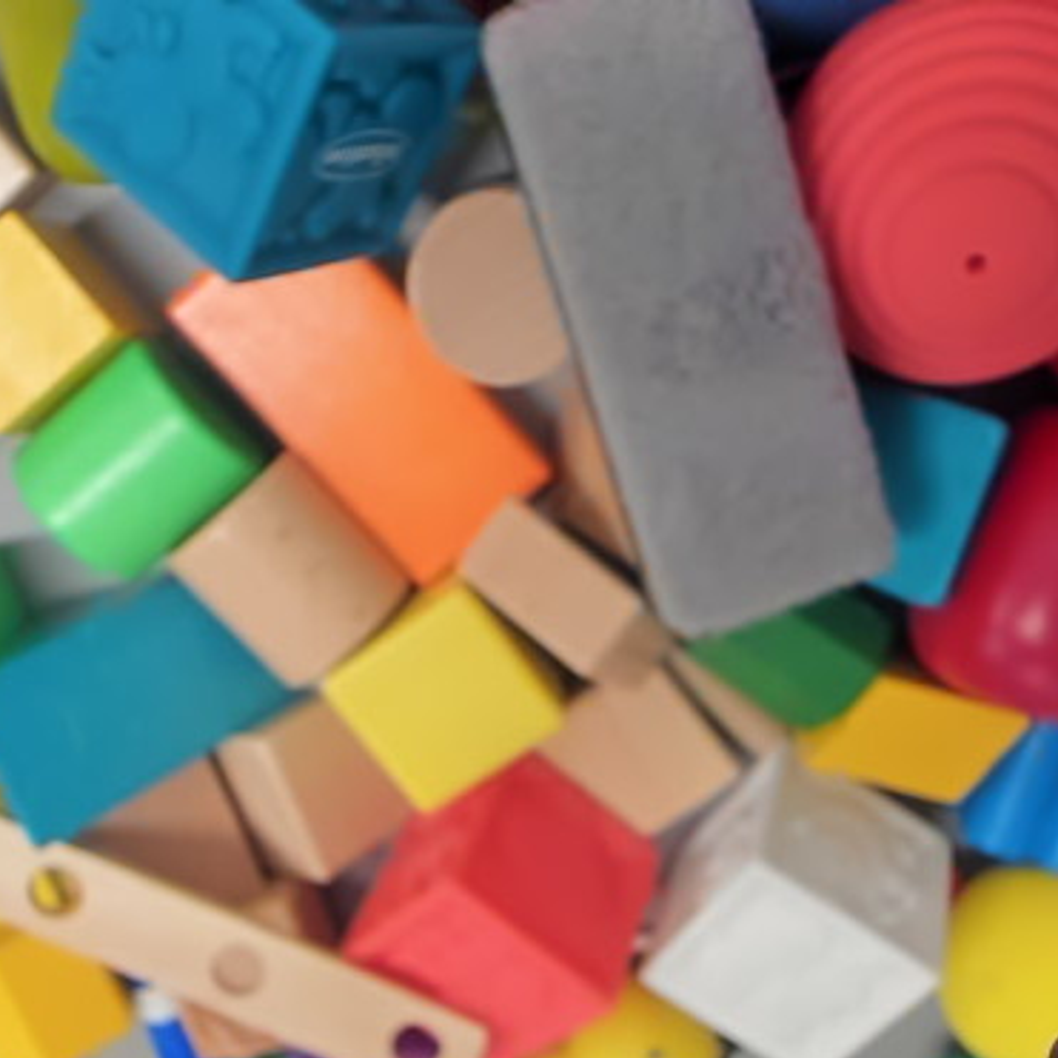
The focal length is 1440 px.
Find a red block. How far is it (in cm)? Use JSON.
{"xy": [509, 908], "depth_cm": 35.0}
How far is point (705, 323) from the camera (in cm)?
29.3
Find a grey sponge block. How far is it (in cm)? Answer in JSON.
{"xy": [682, 300], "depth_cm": 29.2}
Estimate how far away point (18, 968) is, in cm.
38.9
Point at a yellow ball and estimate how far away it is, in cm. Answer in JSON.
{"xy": [1056, 968], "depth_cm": 37.2}
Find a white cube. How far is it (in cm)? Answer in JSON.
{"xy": [799, 919], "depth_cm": 35.1}
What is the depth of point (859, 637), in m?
0.35
